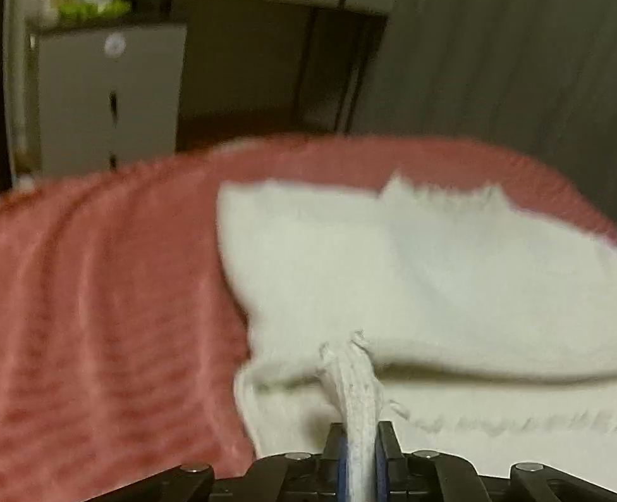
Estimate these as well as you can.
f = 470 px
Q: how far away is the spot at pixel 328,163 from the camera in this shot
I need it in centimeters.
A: about 47.6 cm
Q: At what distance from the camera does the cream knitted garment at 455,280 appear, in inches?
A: about 12.8 in
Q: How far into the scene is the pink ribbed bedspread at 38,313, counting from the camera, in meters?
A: about 0.235 m
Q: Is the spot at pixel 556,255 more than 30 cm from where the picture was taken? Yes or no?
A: yes
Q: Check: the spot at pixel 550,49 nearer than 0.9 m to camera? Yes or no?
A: no
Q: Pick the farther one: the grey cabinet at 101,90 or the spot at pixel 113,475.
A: the grey cabinet at 101,90
